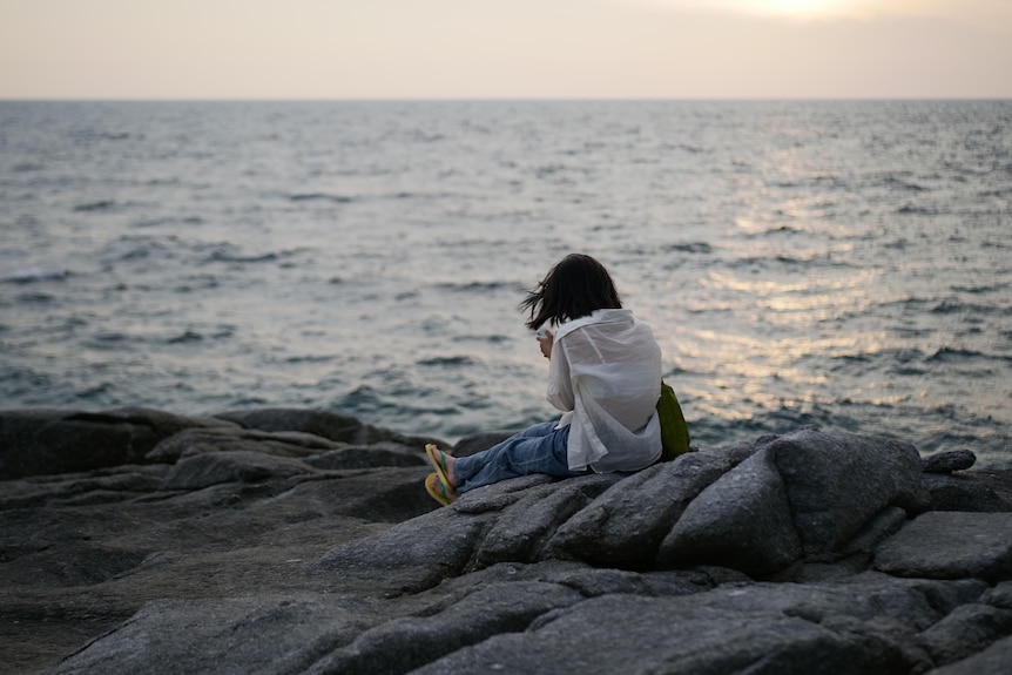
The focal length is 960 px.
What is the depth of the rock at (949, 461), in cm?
616.8
